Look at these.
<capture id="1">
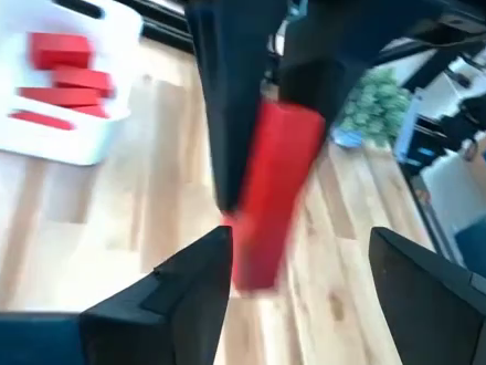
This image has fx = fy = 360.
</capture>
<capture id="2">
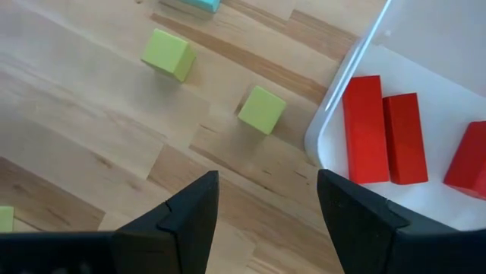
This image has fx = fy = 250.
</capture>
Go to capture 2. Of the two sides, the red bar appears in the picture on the right.
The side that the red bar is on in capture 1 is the left.
